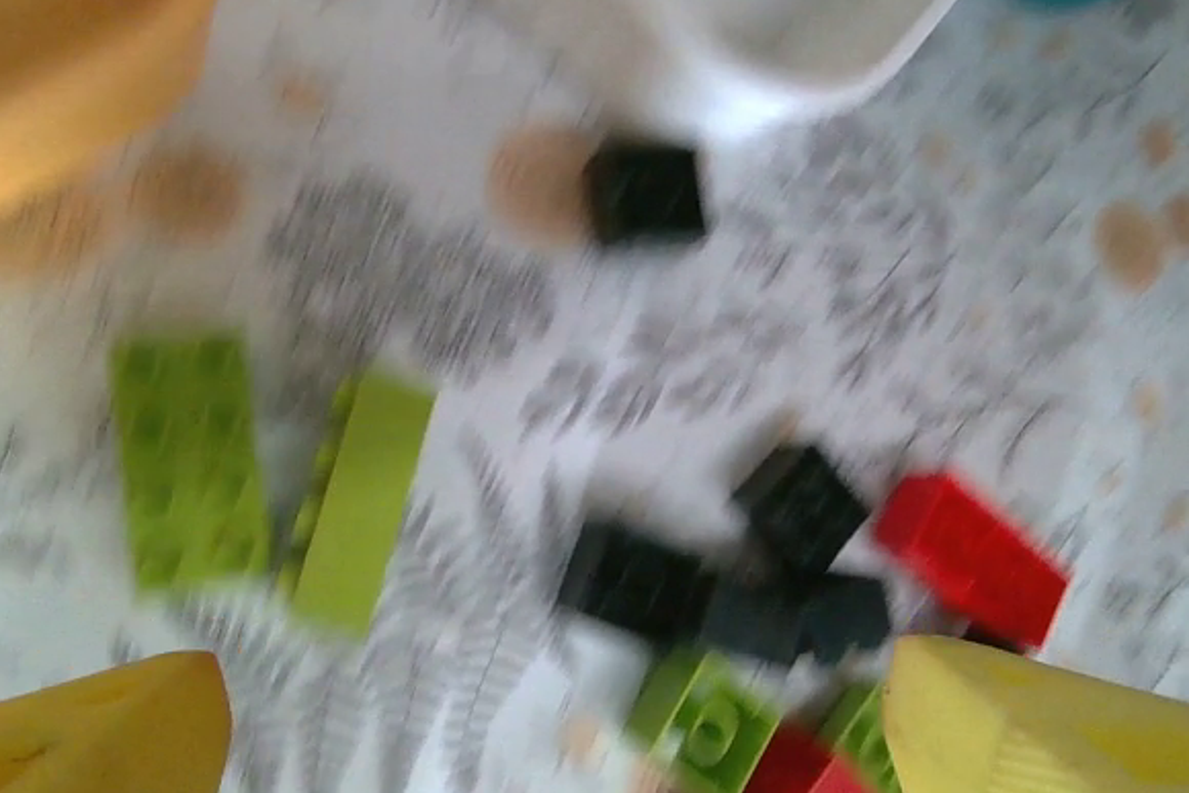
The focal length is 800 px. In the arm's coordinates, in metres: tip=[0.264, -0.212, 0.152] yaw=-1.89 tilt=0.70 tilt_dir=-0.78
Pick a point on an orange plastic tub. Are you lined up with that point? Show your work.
Orange plastic tub: pixel (44, 23)
Going straight down, the gripper lands at: (381, 595)
Error right in the image ≈ -0.092 m
Error up in the image ≈ 0.150 m
Image right, in the arm's axes = (cos(yaw), sin(yaw)) = (cos(-1.89), sin(-1.89)) = (-0.314, -0.949)
Image up, in the arm's axes = (-sin(yaw), cos(yaw)) = (0.949, -0.314)
Move = error right * image right + error up * image up = -0.092 * (-0.314, -0.949) + 0.150 * (0.949, -0.314) = (0.171, 0.040) m
Goal = tip + move = (0.264, -0.212) + (0.171, 0.040) = (0.435, -0.172) m
Distance to move = sqrt(0.171^2 + 0.040^2) = 0.176 m
Lined up (within 0.02 m)? 0.176 >= 0.02, so no
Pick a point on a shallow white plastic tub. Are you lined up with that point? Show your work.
Shallow white plastic tub: pixel (775, 11)
Going straight down, the gripper lands at: (381, 595)
Error right in the image ≈ 0.136 m
Error up in the image ≈ 0.201 m
Image right, in the arm's axes = (cos(yaw), sin(yaw)) = (cos(-1.89), sin(-1.89)) = (-0.314, -0.949)
Image up, in the arm's axes = (-sin(yaw), cos(yaw)) = (0.949, -0.314)
Move = error right * image right + error up * image up = 0.136 * (-0.314, -0.949) + 0.201 * (0.949, -0.314) = (0.148, -0.192) m
Goal = tip + move = (0.264, -0.212) + (0.148, -0.192) = (0.412, -0.404) m
Distance to move = sqrt(0.148^2 + (-0.192)^2) = 0.242 m
Lined up (within 0.02 m)? 0.242 >= 0.02, so no
